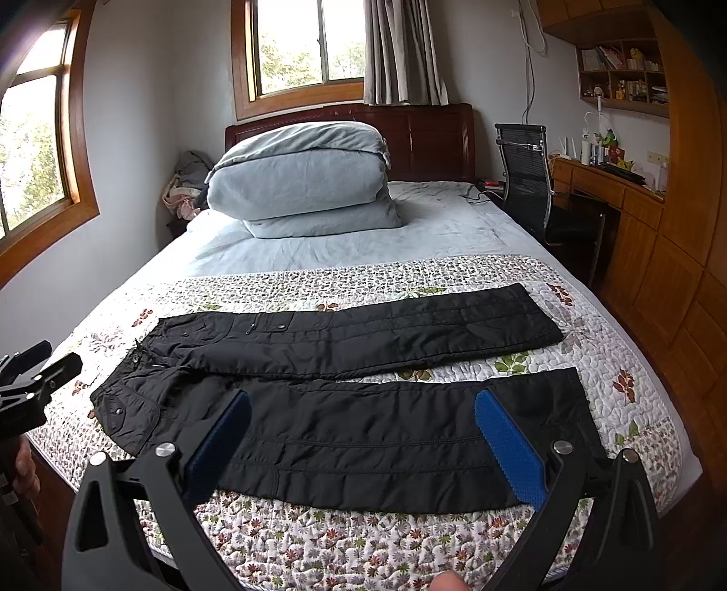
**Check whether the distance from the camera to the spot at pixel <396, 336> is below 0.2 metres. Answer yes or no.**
No.

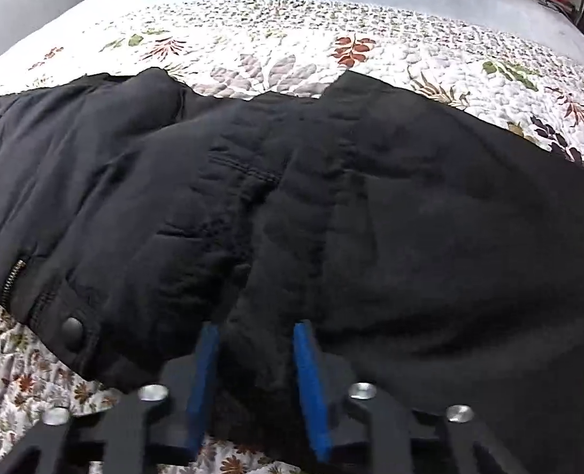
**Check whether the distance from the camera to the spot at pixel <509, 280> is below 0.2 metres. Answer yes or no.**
Yes.

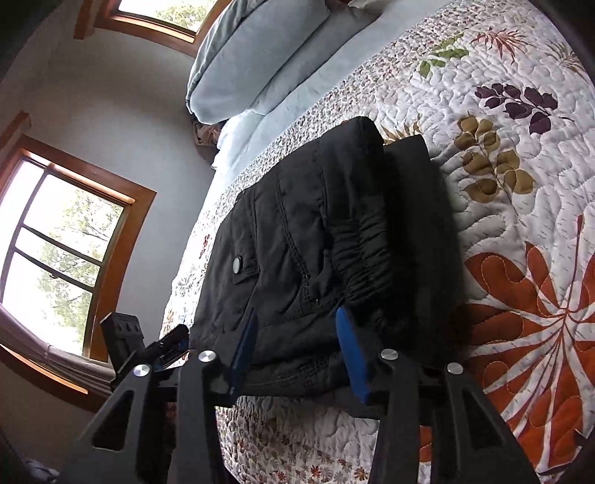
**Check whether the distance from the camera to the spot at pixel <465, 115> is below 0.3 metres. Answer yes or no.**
Yes.

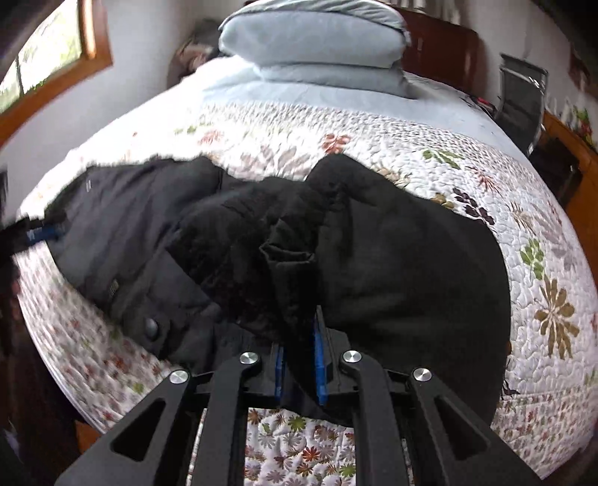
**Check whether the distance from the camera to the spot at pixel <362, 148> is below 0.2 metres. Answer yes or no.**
No.

